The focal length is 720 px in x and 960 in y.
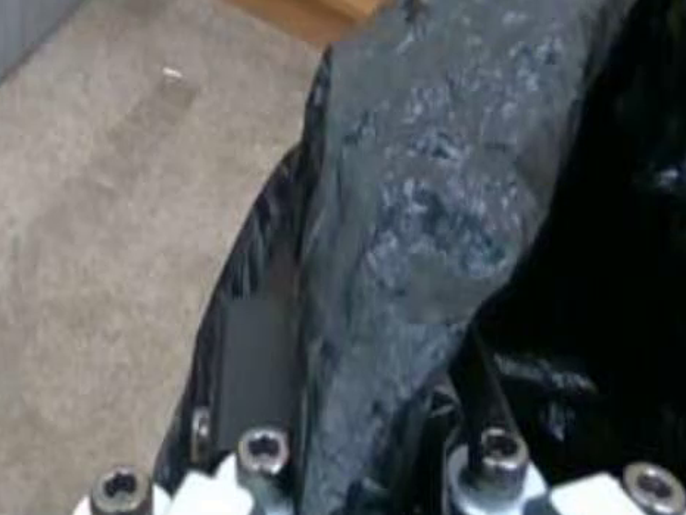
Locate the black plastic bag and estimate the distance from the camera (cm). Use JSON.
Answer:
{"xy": [476, 171], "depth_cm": 12.0}

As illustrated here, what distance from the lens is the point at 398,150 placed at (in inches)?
4.83

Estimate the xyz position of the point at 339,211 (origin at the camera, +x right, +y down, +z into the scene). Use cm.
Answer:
(-0.1, -0.6, 12.0)

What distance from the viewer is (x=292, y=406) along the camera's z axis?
0.107 m

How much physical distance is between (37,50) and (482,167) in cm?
79.1

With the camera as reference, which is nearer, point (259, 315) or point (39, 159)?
point (259, 315)

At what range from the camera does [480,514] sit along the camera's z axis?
0.097m

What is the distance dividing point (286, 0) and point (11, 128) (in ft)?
1.410

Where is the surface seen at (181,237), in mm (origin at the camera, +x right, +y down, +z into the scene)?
(-159, -15, 692)

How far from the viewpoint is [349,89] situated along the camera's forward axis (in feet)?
0.446

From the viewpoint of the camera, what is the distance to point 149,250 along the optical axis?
667 millimetres

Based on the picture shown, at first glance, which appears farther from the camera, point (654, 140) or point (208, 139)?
point (208, 139)

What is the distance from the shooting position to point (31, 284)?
596 millimetres

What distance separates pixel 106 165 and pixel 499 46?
647 mm

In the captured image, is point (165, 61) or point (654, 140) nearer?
point (654, 140)

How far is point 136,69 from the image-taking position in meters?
0.841

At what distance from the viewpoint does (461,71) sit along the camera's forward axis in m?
0.133

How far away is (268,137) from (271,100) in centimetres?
6.8
